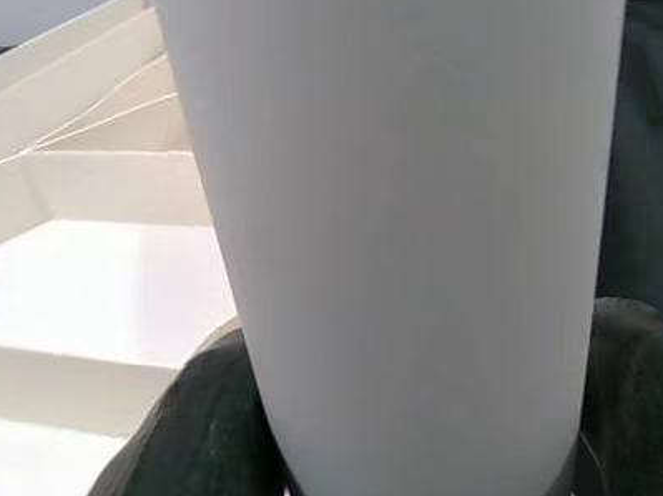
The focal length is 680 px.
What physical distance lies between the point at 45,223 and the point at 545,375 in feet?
1.179

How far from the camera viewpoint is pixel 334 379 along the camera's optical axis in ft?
0.205

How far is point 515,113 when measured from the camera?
54 millimetres

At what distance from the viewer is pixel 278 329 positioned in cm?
6.4

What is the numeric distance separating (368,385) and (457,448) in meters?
0.011

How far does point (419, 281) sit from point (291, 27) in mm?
23

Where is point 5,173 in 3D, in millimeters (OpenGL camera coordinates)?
(-168, 38, -361)

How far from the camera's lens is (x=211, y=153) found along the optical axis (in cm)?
6.1

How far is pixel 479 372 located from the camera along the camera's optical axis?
0.197 ft

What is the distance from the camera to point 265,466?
0.235ft

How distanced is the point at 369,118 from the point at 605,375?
41mm

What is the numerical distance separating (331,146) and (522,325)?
23 mm

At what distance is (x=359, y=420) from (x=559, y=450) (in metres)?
0.022

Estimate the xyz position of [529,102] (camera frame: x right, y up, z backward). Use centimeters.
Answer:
(1.6, 1.2, -5.4)

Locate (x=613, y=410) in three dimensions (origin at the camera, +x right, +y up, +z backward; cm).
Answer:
(3.1, -1.8, -7.1)

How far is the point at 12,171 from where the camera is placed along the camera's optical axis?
363mm

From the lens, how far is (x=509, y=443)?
6.4 cm

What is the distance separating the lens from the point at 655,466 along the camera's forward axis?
64 mm
